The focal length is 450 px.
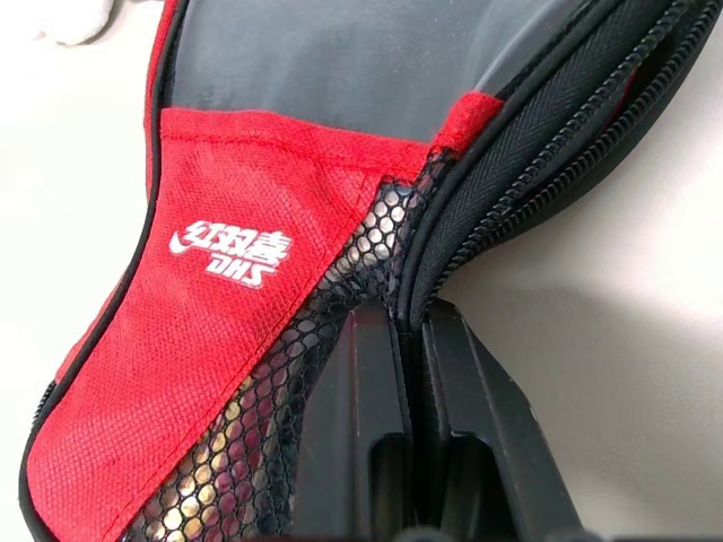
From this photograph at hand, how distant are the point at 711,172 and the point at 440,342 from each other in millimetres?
70

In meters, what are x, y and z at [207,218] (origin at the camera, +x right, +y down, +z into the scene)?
(-0.041, -0.015, 0.123)

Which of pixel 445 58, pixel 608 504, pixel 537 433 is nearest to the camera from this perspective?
pixel 537 433

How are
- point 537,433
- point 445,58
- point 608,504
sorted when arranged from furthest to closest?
point 445,58
point 608,504
point 537,433

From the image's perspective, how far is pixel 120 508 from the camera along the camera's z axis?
9.8 centimetres

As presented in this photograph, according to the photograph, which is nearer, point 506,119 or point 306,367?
point 506,119

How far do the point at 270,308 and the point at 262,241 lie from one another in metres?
0.019

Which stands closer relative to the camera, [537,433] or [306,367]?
[537,433]

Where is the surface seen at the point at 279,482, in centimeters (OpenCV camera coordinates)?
(-1.6, 4.4, 9.1)

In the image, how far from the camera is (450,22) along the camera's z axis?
0.111 m

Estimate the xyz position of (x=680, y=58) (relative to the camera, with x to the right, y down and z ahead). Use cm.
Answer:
(5.6, -3.6, 7.5)

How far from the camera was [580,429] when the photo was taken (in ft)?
0.295

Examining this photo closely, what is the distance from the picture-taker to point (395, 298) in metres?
0.081

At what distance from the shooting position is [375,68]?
0.384ft

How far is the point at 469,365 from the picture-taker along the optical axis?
0.068 m

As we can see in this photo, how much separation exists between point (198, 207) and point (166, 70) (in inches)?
2.93

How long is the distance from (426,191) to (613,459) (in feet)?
0.209

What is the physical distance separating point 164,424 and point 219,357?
0.76 inches

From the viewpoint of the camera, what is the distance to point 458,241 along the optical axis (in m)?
0.077

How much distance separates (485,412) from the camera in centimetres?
6.2

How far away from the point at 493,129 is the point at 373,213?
0.033 meters

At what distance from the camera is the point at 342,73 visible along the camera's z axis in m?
0.122

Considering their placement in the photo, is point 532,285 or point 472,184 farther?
point 532,285
